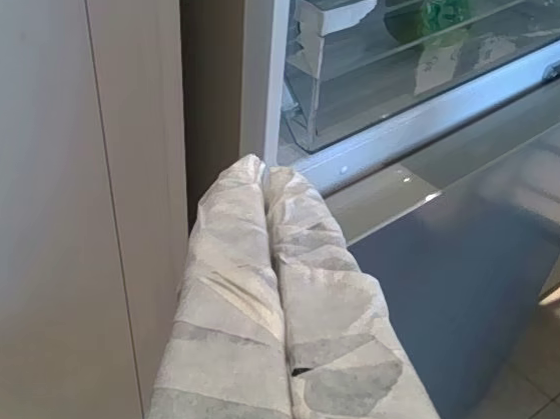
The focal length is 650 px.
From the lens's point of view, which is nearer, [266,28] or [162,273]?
[266,28]

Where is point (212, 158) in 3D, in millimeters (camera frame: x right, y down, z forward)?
(-61, -44, 567)

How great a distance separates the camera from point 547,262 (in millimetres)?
1095

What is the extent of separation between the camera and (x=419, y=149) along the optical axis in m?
0.725

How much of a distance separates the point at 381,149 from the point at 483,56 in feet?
0.518

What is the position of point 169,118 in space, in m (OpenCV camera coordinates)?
(-0.088, -0.070, 0.505)

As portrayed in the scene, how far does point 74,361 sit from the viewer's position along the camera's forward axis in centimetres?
59.4

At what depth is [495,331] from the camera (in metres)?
1.128

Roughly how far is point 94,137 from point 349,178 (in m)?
0.291

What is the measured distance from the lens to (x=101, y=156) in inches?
18.80

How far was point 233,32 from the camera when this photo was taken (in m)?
0.481

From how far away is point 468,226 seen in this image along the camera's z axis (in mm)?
778

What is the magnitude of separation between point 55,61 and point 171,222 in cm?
20.0

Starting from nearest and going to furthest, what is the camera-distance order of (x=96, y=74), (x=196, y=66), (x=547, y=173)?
(x=96, y=74)
(x=196, y=66)
(x=547, y=173)

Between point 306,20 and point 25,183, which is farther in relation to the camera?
point 306,20

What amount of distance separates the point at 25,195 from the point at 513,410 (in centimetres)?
123.8

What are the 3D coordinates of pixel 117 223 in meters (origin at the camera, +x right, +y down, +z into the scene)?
(-0.135, 0.011, 0.530)

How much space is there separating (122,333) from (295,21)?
32.6cm

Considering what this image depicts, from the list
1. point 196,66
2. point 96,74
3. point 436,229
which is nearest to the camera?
point 96,74

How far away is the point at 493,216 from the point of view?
0.814 m

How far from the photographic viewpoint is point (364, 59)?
1.938 ft

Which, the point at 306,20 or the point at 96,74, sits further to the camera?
the point at 306,20

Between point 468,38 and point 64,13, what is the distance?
1.435 feet
